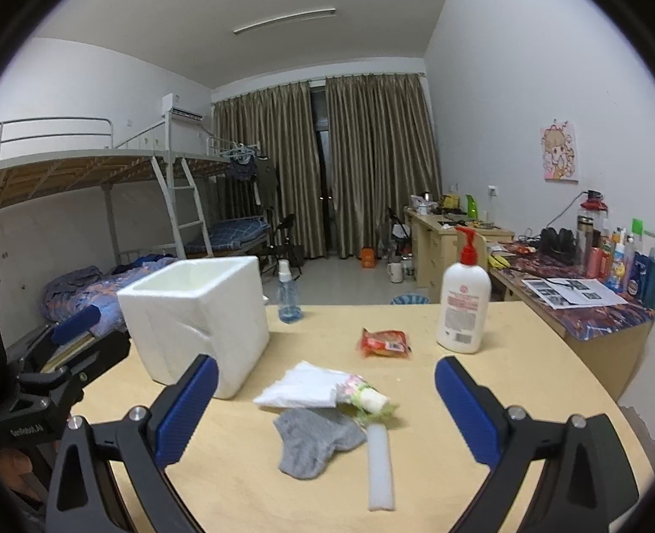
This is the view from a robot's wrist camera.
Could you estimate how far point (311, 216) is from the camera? Around 3744 millimeters.
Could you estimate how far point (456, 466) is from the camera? Around 183 millimeters.
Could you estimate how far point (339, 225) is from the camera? Around 3684 millimeters.
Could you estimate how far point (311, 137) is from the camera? Around 3417 millimeters.
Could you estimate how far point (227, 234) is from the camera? Around 3234 millimeters.
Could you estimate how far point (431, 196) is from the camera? Around 3083 millimeters.
